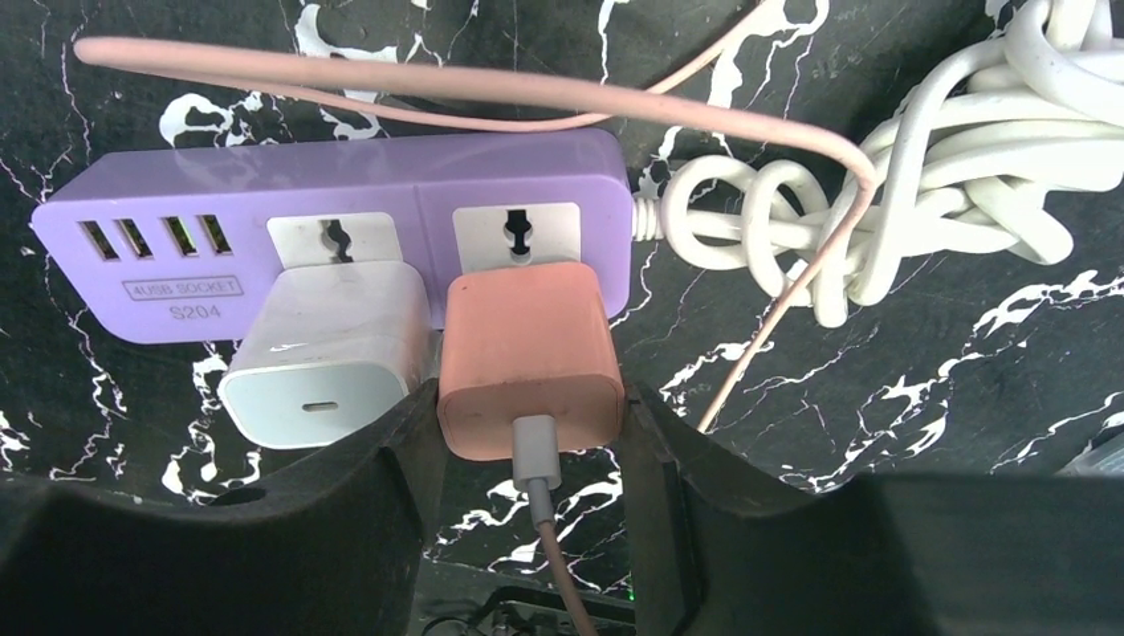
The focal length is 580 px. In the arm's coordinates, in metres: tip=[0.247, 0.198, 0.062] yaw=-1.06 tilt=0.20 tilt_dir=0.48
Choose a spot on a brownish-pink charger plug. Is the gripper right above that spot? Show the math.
Brownish-pink charger plug: at (528, 357)
Going straight down, the gripper lands at: (532, 391)
Offset right in the image ≈ 0.000 m
Offset up in the image ≈ 0.021 m
Image right, in the arm's axes = (cos(yaw), sin(yaw)) = (cos(-1.06), sin(-1.06)) = (0.489, -0.872)
Image up, in the arm's axes = (-sin(yaw), cos(yaw)) = (0.872, 0.489)
Move = offset right × image right + offset up × image up = 0.000 × (0.489, -0.872) + 0.021 × (0.872, 0.489) = (0.018, 0.010) m
New position = tip + move = (0.247, 0.198) + (0.018, 0.010) = (0.265, 0.208) m
Distance to move = √(0.018² + 0.010²) = 0.021 m
Lined up (within 0.02 m)? 0.021 ≥ 0.02, so no
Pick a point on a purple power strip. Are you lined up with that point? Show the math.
Purple power strip: at (154, 202)
Going straight down, the gripper lands at: (532, 391)
Offset right in the image ≈ -0.097 m
Offset up in the image ≈ 0.040 m
Image right, in the arm's axes = (cos(yaw), sin(yaw)) = (cos(-1.06), sin(-1.06)) = (0.489, -0.872)
Image up, in the arm's axes = (-sin(yaw), cos(yaw)) = (0.872, 0.489)
Move = offset right × image right + offset up × image up = -0.097 × (0.489, -0.872) + 0.040 × (0.872, 0.489) = (-0.013, 0.104) m
New position = tip + move = (0.247, 0.198) + (-0.013, 0.104) = (0.234, 0.302) m
Distance to move = √((-0.013)² + 0.104²) = 0.105 m
Lined up (within 0.02 m)? 0.105 ≥ 0.02, so no
